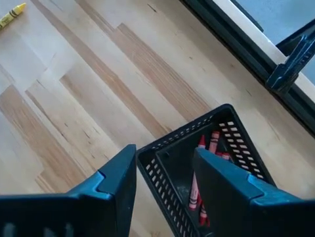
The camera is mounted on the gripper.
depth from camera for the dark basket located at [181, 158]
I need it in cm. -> 26.9 centimetres
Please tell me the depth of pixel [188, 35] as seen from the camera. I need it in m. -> 0.272 metres
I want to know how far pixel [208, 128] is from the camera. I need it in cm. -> 26.5 centimetres
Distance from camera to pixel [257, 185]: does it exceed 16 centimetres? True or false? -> false
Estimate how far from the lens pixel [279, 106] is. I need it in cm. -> 26.7 centimetres
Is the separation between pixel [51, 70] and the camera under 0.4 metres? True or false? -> true
